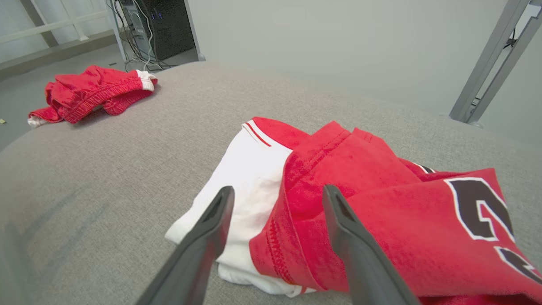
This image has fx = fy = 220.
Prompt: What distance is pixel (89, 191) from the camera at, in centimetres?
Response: 24.0 centimetres

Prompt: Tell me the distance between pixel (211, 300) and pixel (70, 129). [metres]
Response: 0.363 metres

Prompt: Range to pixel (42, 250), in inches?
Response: 7.7 inches

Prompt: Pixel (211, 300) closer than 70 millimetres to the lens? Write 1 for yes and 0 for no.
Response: 0

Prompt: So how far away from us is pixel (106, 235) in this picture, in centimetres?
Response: 19.7 centimetres

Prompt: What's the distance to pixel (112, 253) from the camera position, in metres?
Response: 0.184 metres

